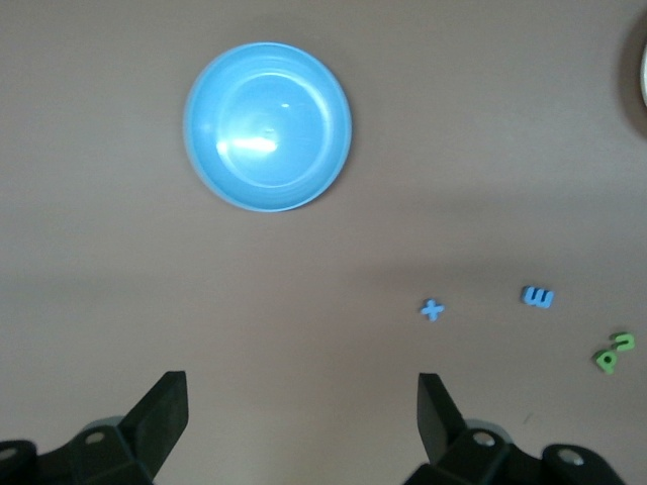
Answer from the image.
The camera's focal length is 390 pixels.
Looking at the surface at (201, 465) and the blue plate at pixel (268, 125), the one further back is the surface at (201, 465).
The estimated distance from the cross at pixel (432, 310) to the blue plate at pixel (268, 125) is 0.326 m.
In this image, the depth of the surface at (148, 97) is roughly 0.490 m.
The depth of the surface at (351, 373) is 0.556 m.
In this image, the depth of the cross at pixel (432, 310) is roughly 0.534 m.
